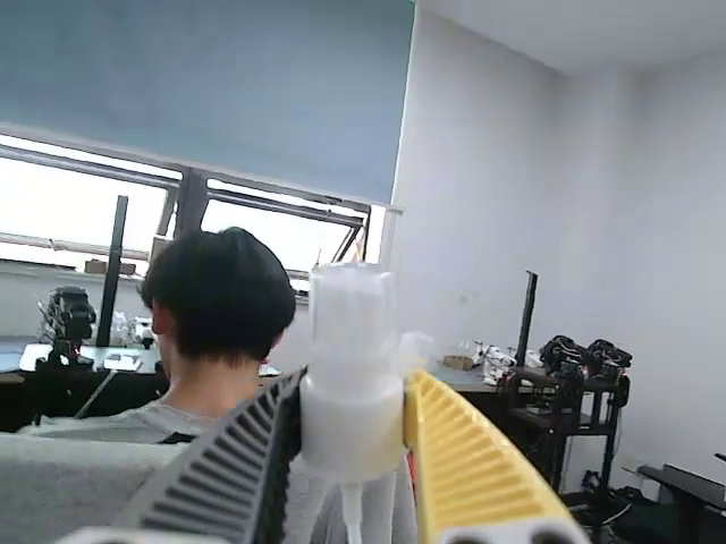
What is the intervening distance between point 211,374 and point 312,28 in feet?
7.606

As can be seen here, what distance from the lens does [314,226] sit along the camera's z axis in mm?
2759

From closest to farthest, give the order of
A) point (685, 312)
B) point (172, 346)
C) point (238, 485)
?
point (238, 485), point (172, 346), point (685, 312)

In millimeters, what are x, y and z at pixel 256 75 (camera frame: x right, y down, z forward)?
(-521, -957, 2474)

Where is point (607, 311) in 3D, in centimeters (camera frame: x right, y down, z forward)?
(145.7, 22.6, 308.7)

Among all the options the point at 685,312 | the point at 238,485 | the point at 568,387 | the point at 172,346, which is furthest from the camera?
the point at 685,312

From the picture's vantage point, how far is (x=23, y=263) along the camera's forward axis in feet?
7.685

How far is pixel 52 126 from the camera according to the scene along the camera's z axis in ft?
7.091

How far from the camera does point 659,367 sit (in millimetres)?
2795

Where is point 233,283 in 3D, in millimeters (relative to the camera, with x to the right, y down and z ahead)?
(-181, 14, 703)

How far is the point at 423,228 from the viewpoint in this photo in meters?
3.035

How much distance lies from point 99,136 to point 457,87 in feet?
6.492

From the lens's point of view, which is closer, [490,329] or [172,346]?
[172,346]

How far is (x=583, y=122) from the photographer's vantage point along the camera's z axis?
10.939 ft

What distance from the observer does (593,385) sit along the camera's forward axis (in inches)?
79.28

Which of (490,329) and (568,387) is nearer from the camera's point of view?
(568,387)

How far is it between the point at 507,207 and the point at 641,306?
0.963 metres

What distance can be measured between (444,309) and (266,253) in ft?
8.005

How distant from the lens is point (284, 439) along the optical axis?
4.07 inches

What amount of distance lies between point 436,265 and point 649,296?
3.939 feet

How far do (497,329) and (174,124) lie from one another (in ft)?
7.145

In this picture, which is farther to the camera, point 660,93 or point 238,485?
point 660,93

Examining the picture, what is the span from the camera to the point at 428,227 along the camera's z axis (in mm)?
3048
